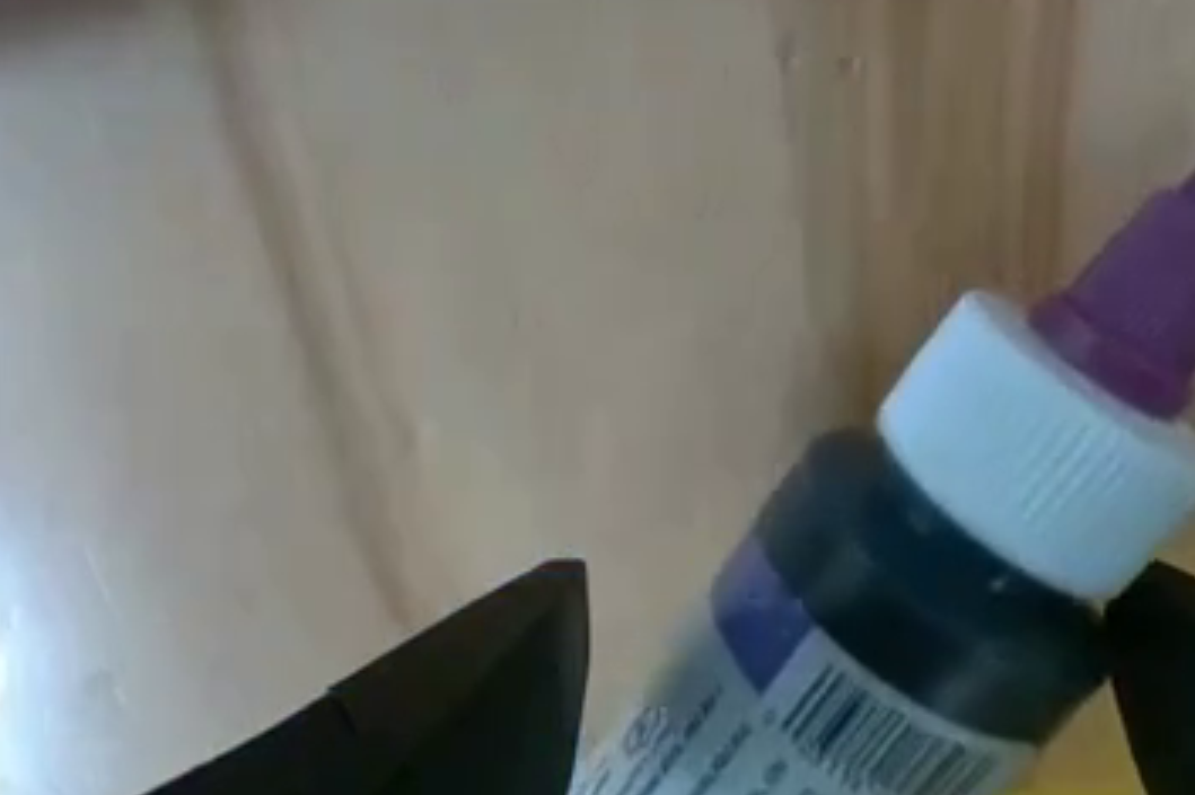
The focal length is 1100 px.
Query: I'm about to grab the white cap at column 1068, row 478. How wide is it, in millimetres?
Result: 15mm.
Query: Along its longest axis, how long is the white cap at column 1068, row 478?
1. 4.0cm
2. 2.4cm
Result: 2
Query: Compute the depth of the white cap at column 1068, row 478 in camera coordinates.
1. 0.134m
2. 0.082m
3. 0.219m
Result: 2
